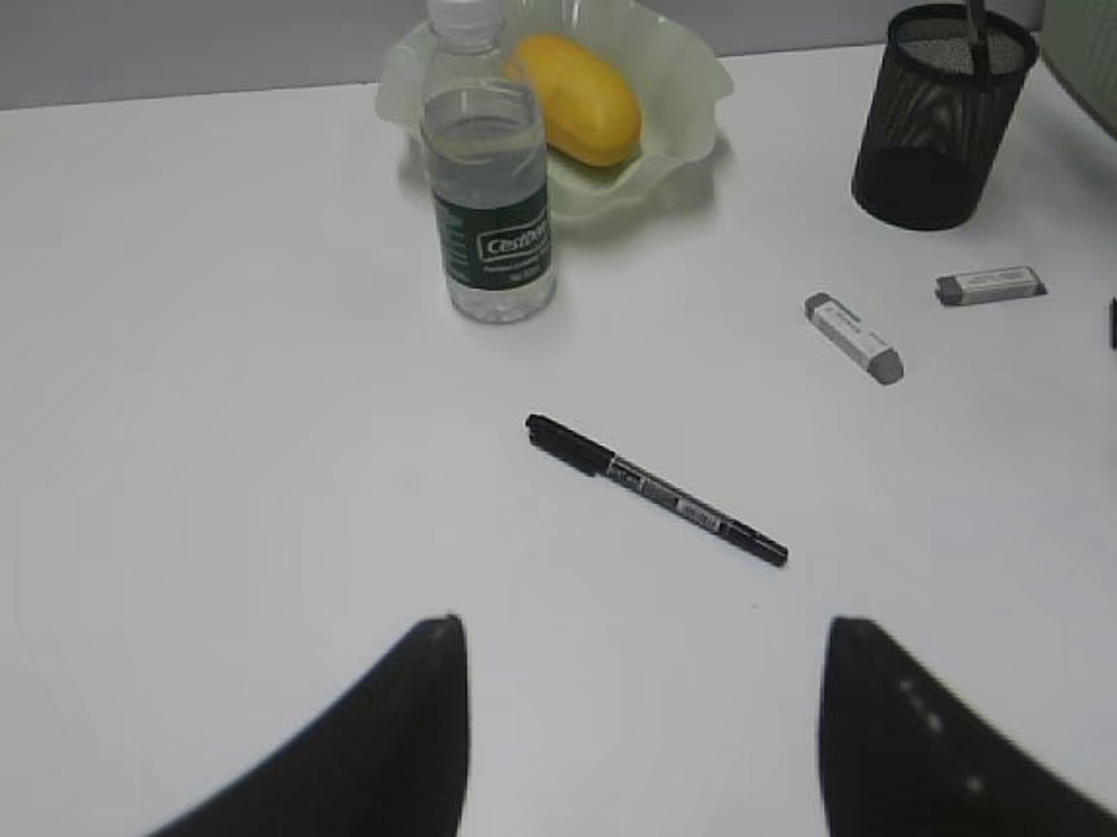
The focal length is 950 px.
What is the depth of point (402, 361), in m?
0.496
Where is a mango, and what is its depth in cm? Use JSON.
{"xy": [592, 117], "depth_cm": 57.1}
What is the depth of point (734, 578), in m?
0.415
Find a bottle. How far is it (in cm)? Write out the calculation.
Location: (485, 140)
Endpoints: (427, 167), (546, 149)
Size in the image = √((546 - 427)² + (167 - 149)²) = 120 px
Real size ≈ 5.7 cm
Distance from the camera = focal length × real size / size in the image = 950 × 5.7 / 120 = 45.1 cm
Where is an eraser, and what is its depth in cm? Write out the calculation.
Location: (873, 353)
Endpoints: (810, 298), (899, 377)
Size in the image = √((899 - 810)² + (377 - 298)²) = 119 px
Real size ≈ 6.5 cm
Distance from the camera = focal length × real size / size in the image = 950 × 6.5 / 119 = 51.9 cm
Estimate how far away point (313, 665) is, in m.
0.384
